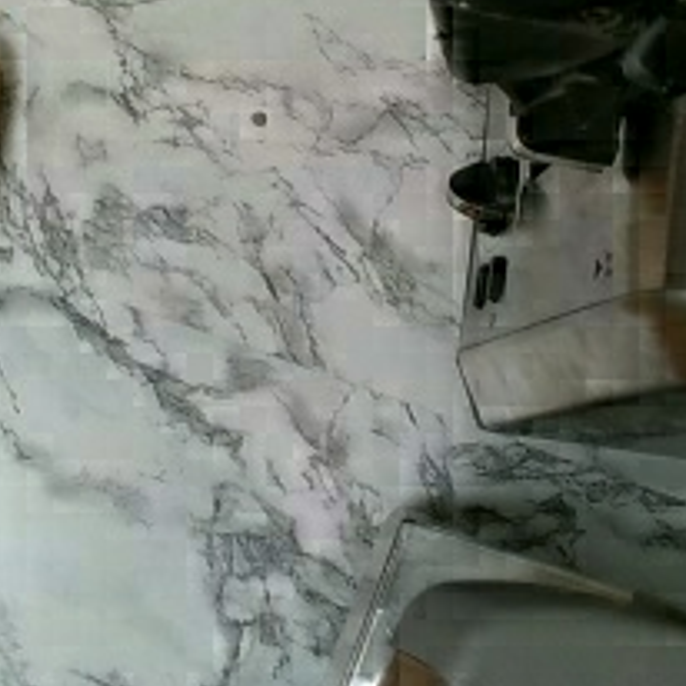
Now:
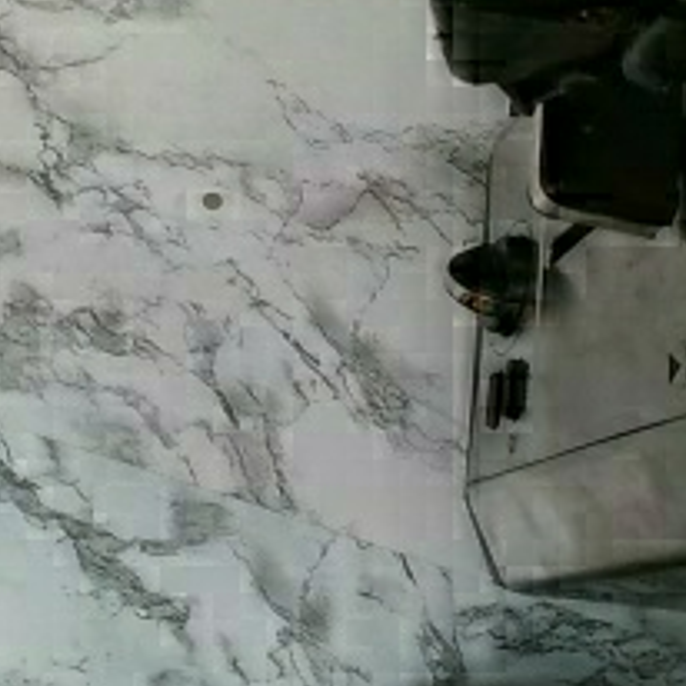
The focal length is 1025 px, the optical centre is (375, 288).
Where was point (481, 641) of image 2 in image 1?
[466, 469]
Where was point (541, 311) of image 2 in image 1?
[518, 218]
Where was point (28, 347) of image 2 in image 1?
[115, 236]
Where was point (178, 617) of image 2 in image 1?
[233, 444]
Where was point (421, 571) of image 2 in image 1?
[421, 416]
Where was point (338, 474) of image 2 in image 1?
[357, 341]
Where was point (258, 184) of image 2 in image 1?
[297, 105]
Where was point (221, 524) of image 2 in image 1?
[266, 376]
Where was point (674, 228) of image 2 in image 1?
[615, 166]
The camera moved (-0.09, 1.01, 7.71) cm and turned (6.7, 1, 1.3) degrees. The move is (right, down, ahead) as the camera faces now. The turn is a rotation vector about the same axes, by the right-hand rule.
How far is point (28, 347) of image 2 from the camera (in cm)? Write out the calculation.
Match in image 1: (115, 236)
Lens distortion: small
With the camera's turn undone = (115, 236) rotated by (-6.7, -1, -1.3) degrees = (96, 362)
Shift in x = 96 - 28 = 68 px
Pixels from centre = 96 - 375 = -279 px
Depth = (focal length * move right - pixels from centre * move ahead) / shift = (1025 * (-0.09) - (-279) * 7.71) / 68 = (-92.25 - (-2151.09)) / 68 = 2058.84 / 68 = 30.3 cm
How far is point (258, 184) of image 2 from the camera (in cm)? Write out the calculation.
Match in image 1: (297, 105)
Lens distortion: small
With the camera's turn undone = (297, 105) rotated by (-6.7, -1, -1.3) degrees = (277, 228)
Shift in y = 228 - 184 = 44 px
Pixels from centre = 228 - 288 = -60 px
Depth = (focal length * move down - pixels from centre * move ahead) / shift = (1025 * 1.01 - (-60) * 7.71) / 44 = (1035.25 - (-462.6)) / 44 = 1497.85 / 44 = 34.0 cm
